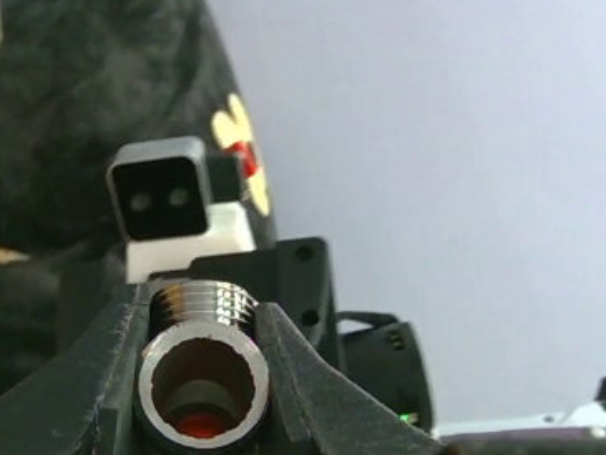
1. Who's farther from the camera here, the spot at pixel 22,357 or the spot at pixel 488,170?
the spot at pixel 488,170
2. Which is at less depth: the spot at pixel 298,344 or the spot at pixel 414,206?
the spot at pixel 298,344
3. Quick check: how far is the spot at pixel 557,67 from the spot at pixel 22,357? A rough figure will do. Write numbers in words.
sixty-four centimetres
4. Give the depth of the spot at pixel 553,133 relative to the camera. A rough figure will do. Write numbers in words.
eighty centimetres
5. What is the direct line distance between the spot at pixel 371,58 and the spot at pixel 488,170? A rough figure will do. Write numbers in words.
eighteen centimetres
